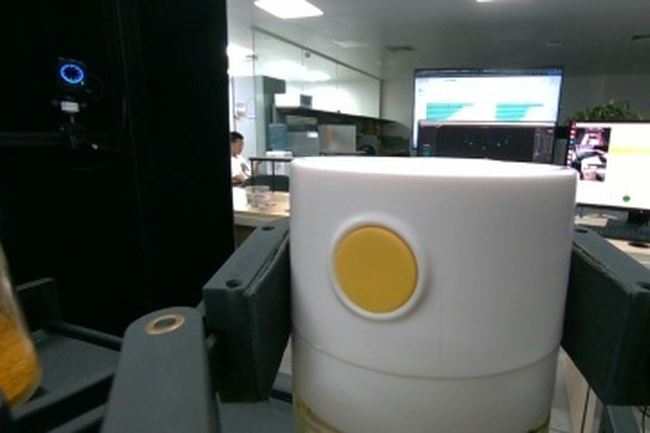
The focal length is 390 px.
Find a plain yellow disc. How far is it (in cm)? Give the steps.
Location: (376, 264)
Endpoints: (375, 226), (375, 313)
Size in pixels = 313 − 226 = 87 px
Physical size ≈ 1.5 cm
Distance = focal length × physical size / size in pixels = 390 × 1.5 / 87 = 6.7 cm
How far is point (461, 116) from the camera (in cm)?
414.7
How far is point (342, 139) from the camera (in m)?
4.595
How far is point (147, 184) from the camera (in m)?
1.201
